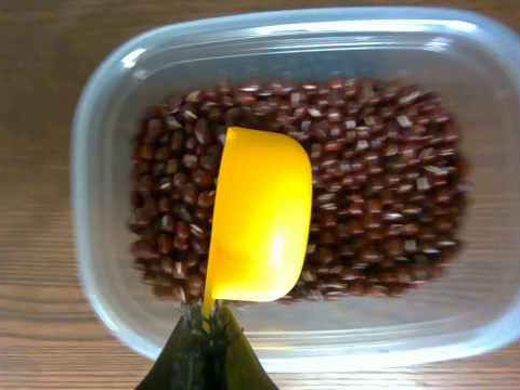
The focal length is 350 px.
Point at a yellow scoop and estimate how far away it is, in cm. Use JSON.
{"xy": [262, 210], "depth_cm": 10.4}
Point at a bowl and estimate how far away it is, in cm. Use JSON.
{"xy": [445, 49], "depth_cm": 12.8}
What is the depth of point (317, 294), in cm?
14.9
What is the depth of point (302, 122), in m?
0.145
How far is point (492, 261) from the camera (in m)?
0.182
